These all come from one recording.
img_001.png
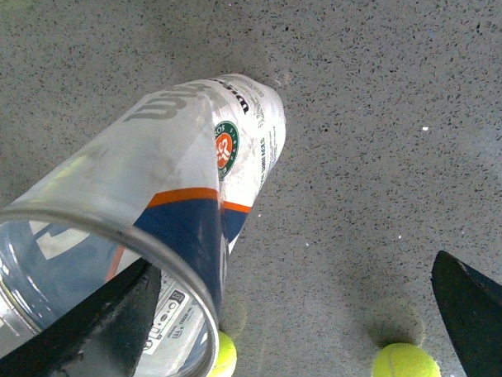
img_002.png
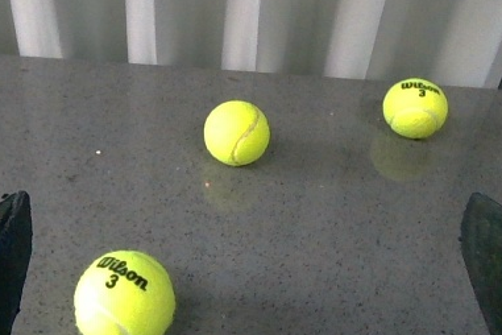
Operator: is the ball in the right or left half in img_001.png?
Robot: right
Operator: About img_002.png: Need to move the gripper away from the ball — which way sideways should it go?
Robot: right
